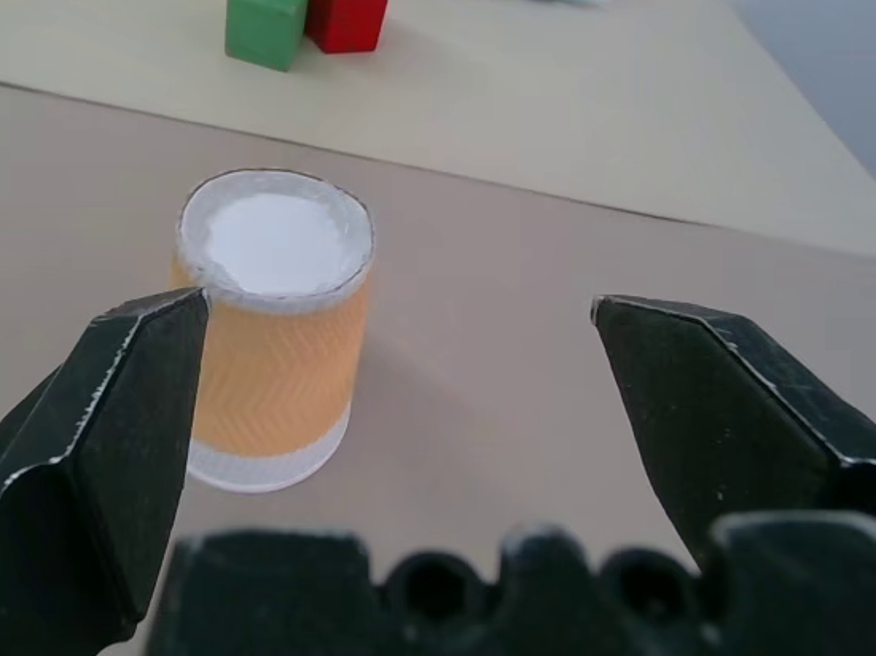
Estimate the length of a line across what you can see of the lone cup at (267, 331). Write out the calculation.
Real size ≈ 10.4 cm
Endpoints: (253, 493), (282, 171)
Apparent size = √((282 - 253)² + (493 - 171)²) = 323 px
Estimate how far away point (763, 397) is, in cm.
6.5
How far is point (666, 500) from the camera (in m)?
0.08
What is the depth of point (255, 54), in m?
0.40
